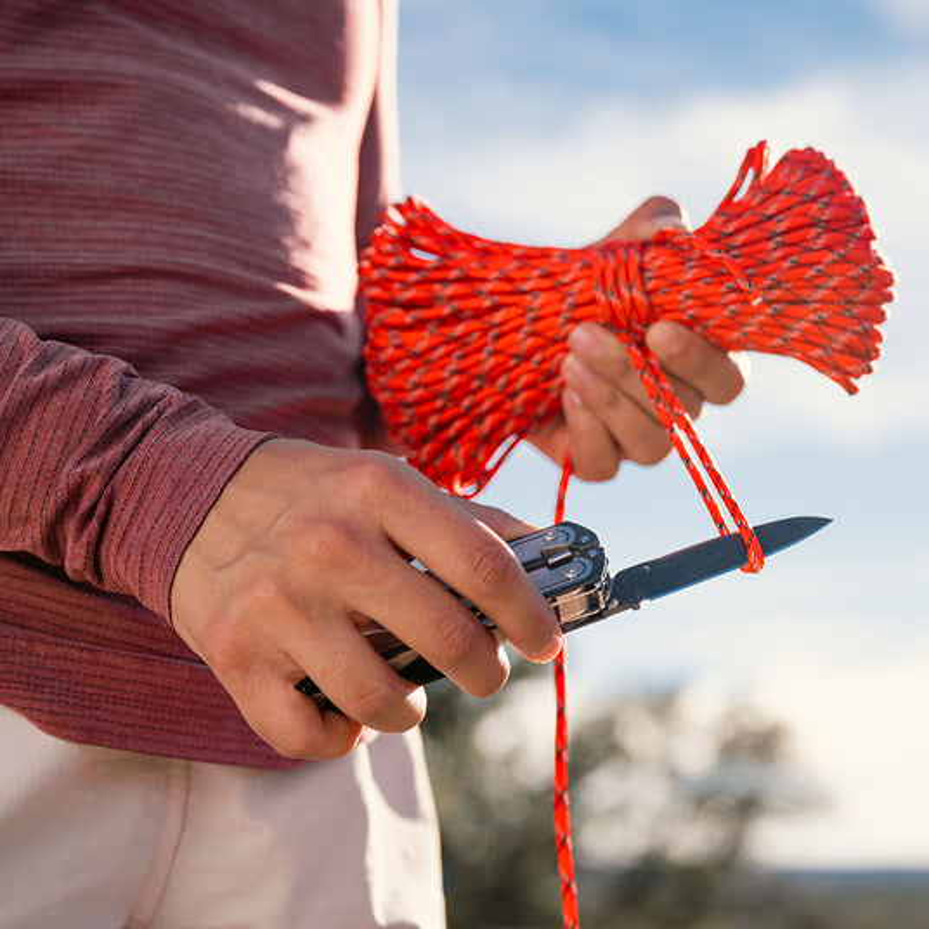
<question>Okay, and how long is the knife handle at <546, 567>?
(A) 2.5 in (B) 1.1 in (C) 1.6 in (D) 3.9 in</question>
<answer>D</answer>
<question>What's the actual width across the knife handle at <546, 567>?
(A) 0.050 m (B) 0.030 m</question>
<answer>B</answer>
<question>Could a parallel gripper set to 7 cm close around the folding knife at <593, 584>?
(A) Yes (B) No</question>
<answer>A</answer>
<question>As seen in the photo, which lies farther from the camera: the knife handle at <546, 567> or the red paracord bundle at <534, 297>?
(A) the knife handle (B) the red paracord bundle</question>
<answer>B</answer>
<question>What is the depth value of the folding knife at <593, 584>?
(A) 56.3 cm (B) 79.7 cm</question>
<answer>A</answer>
